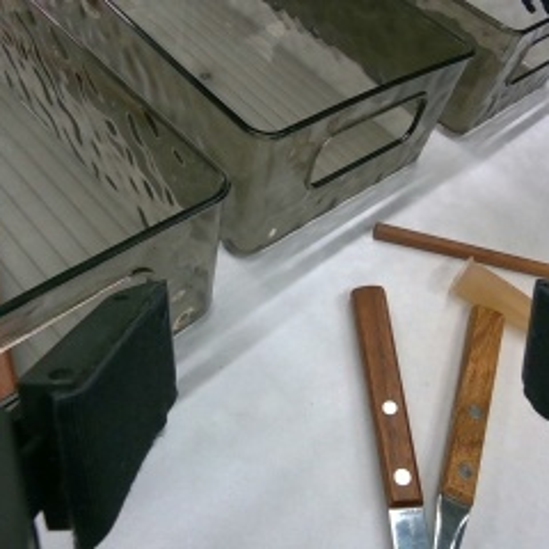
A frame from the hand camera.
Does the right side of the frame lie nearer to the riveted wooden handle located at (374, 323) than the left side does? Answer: yes
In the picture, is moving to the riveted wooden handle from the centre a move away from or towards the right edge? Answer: towards
